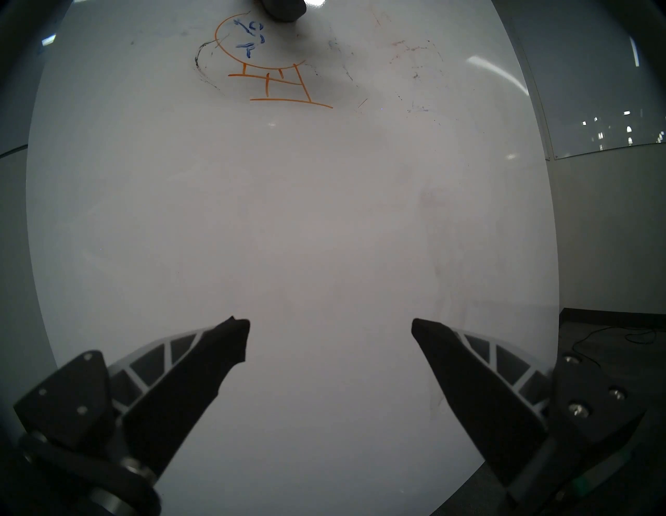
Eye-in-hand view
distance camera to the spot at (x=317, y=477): 28.2 centimetres.
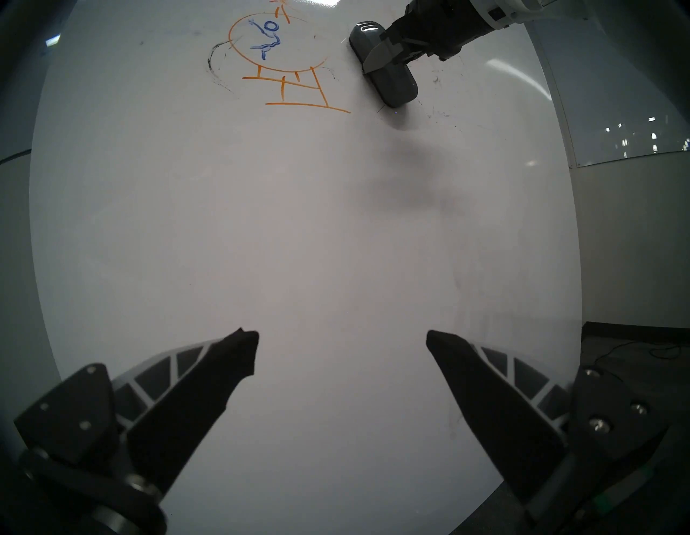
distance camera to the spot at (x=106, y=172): 19.0 centimetres.
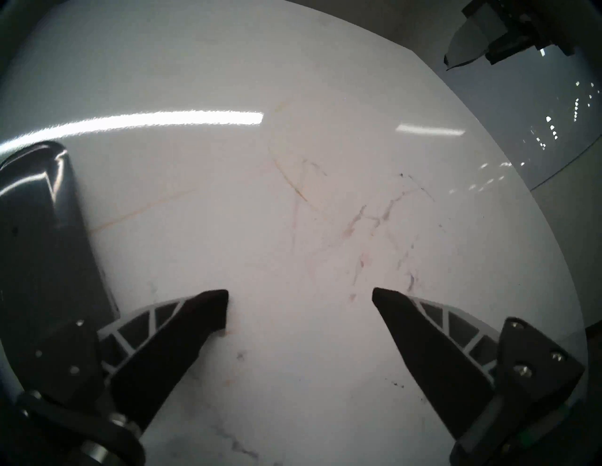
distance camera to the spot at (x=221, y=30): 25.3 centimetres.
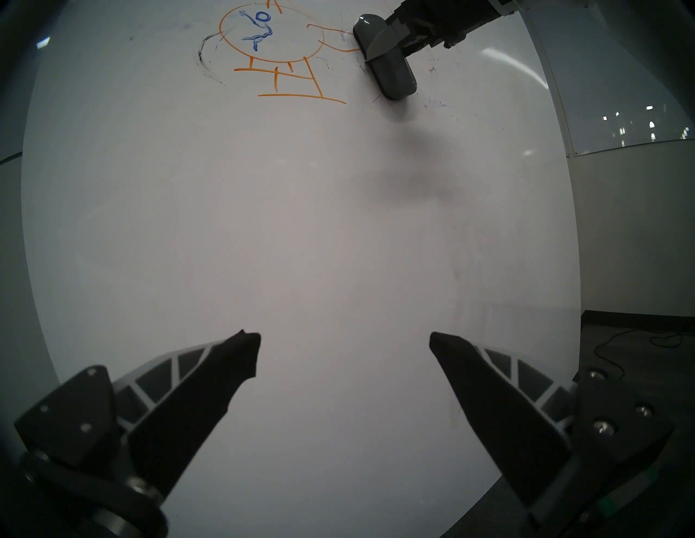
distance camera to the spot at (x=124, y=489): 3.6 centimetres.
